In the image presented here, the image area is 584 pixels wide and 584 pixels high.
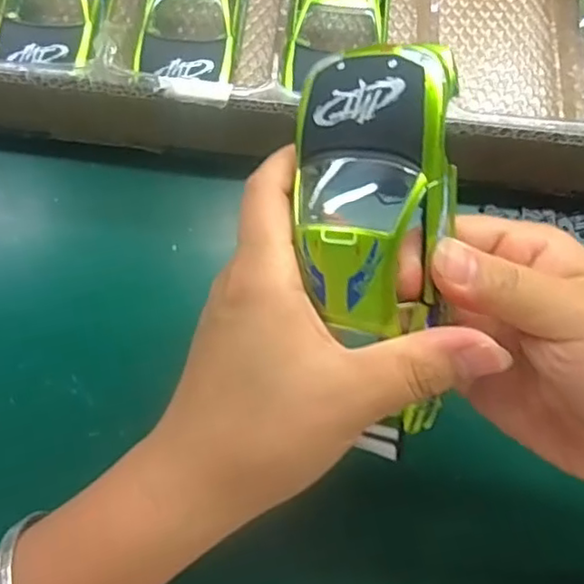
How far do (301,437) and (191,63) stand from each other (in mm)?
201

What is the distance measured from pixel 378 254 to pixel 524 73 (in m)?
0.207

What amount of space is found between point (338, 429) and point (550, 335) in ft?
0.230

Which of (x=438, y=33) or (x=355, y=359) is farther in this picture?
(x=438, y=33)

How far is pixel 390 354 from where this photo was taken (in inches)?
7.43

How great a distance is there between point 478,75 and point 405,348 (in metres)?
0.209

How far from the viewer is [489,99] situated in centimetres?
32.7

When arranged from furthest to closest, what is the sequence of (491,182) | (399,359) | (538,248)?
1. (491,182)
2. (538,248)
3. (399,359)

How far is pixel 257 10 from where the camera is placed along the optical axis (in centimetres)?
34.1

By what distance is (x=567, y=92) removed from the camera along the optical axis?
1.077ft

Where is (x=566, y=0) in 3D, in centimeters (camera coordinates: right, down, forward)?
(16.0, -16.9, 34.0)

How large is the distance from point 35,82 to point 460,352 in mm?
222

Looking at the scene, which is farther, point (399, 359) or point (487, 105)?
point (487, 105)

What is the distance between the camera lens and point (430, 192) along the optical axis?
0.189 meters

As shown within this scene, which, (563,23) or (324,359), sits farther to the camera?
(563,23)

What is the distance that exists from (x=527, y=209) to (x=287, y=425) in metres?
0.199

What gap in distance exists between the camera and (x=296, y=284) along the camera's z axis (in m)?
0.198

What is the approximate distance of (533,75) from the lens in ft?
1.087

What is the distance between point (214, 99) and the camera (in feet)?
0.885

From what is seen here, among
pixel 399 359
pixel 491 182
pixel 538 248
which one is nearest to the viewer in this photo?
pixel 399 359

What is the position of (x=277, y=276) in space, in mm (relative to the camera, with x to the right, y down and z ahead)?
(-4, -6, 195)

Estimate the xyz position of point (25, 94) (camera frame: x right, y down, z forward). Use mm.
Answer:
(-127, -94, 281)

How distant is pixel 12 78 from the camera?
0.900ft
